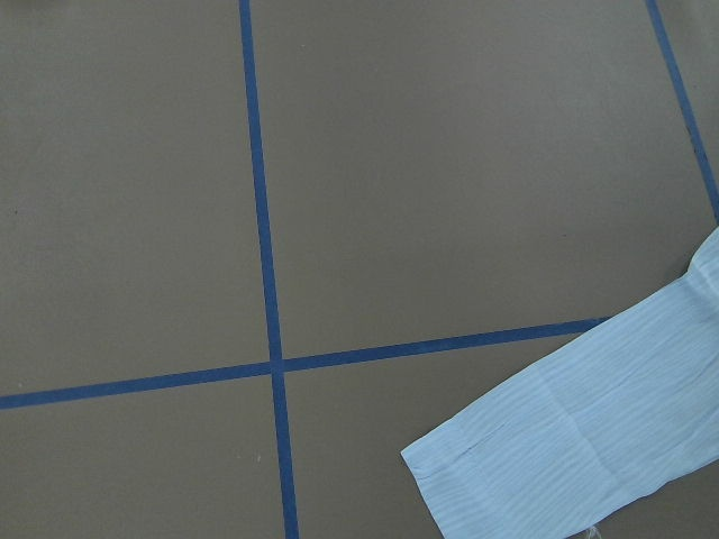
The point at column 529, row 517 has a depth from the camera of 39.5 cm.
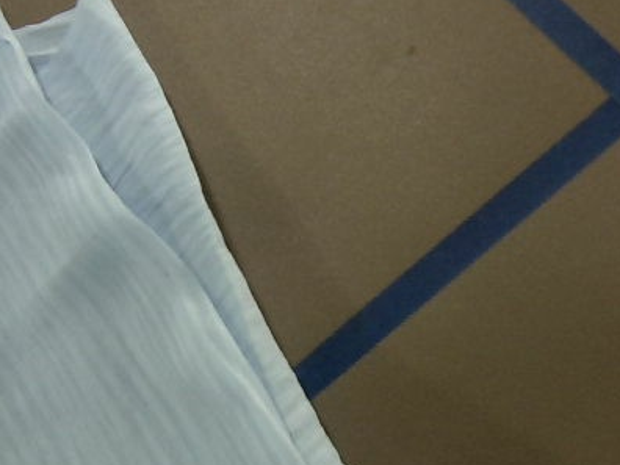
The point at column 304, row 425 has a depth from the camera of 18.4 cm.
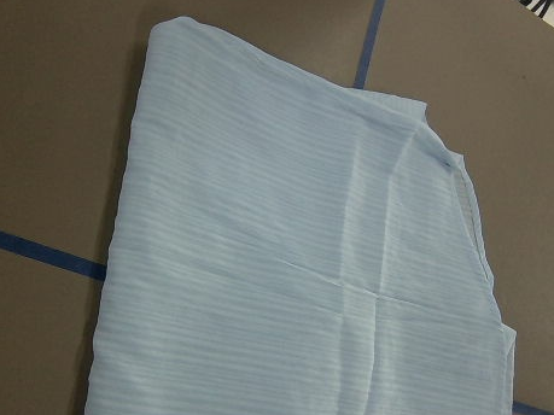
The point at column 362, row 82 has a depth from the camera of 48.3 cm.
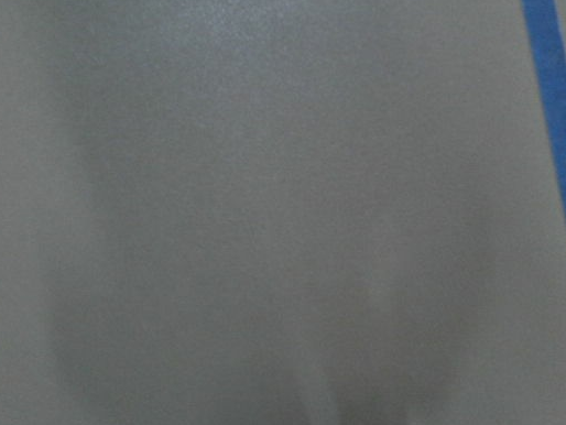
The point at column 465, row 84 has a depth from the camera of 15.2 cm.
